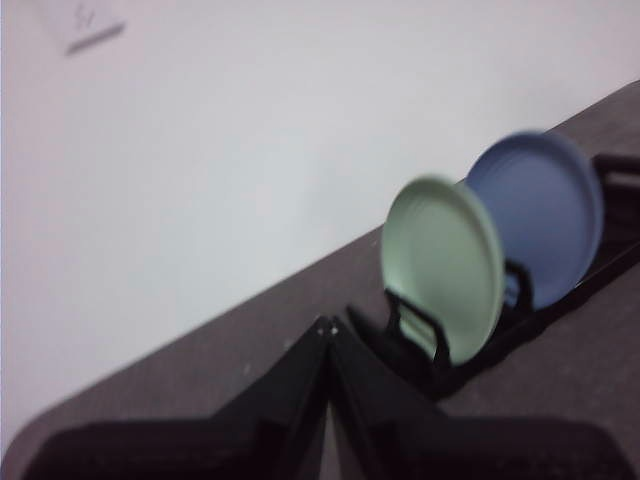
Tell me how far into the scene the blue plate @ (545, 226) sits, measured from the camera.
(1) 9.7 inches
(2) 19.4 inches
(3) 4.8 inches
(2)
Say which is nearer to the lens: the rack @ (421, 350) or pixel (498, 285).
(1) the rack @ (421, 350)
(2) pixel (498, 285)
(2)
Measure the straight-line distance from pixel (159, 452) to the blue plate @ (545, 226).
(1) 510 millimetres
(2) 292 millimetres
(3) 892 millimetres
(1)
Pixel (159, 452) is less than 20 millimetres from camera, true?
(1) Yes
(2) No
(2)
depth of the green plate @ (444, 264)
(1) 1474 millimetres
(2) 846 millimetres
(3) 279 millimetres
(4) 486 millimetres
(4)
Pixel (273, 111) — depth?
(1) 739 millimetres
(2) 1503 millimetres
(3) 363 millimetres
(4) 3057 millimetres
(1)
